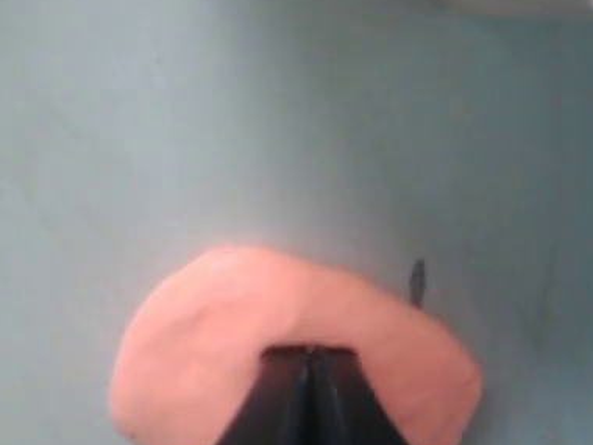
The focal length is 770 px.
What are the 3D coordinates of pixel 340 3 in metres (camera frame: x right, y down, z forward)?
(0.007, -0.033, 0.115)

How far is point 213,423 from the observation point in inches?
4.76

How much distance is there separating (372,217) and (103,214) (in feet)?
0.143

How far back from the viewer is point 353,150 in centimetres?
12.2

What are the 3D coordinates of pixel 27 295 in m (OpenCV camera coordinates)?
(-0.045, 0.012, 0.129)

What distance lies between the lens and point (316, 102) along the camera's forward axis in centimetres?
12.0

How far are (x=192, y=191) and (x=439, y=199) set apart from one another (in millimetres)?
40

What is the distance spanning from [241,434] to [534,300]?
0.062 meters

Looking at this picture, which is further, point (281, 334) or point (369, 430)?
point (281, 334)

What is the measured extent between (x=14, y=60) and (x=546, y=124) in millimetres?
83

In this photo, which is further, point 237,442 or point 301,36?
point 301,36

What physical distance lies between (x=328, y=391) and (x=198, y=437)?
3.1 centimetres

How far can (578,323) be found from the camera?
0.427ft

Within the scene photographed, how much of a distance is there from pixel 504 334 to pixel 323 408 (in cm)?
4.7

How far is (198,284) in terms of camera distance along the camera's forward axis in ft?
0.393

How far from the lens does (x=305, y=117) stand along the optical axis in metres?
0.120

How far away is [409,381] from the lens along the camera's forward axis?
0.399ft

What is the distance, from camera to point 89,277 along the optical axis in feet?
0.420

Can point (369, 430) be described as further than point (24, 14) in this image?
No

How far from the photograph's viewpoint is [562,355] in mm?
132

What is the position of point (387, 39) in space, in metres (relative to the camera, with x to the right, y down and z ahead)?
(0.014, -0.028, 0.117)
